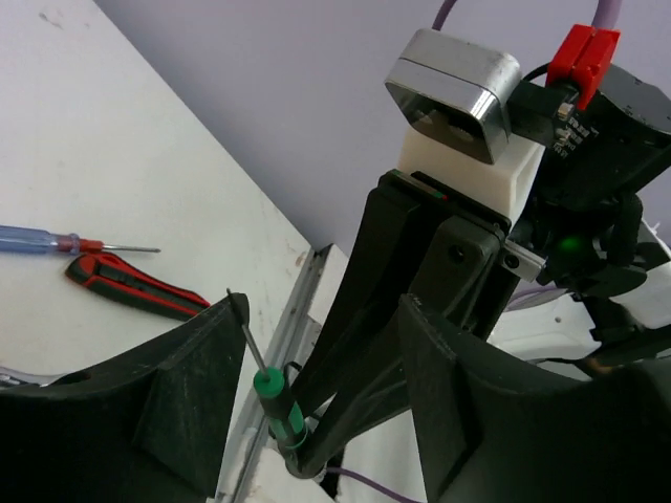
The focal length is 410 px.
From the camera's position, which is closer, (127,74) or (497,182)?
(497,182)

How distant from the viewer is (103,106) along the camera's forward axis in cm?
46.4

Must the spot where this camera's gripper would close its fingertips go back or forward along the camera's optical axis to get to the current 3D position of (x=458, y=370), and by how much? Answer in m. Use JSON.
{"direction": "back", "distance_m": 0.072}

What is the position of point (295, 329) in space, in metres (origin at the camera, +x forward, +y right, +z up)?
(0.563, -0.060, -0.100)

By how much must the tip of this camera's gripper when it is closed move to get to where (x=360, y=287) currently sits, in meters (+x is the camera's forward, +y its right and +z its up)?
(0.024, 0.015, 0.003)

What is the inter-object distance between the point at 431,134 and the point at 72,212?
359mm

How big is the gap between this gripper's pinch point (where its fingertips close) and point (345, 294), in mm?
29

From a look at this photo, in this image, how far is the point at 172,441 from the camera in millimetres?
81

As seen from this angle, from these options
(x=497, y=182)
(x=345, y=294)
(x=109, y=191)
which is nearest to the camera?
(x=497, y=182)

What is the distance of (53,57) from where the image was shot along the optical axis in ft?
1.443

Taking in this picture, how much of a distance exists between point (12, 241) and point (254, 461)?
0.962 feet

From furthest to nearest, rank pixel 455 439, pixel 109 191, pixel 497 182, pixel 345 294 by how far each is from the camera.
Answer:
pixel 109 191 → pixel 345 294 → pixel 497 182 → pixel 455 439

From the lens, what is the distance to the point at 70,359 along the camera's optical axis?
32.0 cm

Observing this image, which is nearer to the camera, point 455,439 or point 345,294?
point 455,439

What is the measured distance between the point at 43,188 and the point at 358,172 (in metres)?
0.427

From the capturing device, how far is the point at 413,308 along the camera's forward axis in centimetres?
12.3

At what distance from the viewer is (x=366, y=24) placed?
54.9cm

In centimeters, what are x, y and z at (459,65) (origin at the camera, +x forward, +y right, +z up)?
(13.0, 3.9, 6.1)

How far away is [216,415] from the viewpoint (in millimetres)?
109

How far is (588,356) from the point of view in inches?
16.33

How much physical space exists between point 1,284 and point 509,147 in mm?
359

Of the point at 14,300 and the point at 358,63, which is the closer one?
the point at 14,300

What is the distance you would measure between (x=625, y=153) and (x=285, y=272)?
1.571ft

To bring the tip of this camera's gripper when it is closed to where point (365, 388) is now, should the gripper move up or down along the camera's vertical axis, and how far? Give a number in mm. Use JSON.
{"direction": "down", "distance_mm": 37}

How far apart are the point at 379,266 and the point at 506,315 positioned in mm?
330

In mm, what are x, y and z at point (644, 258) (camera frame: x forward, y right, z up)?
(258, 195, -1)

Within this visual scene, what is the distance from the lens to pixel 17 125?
0.372 metres
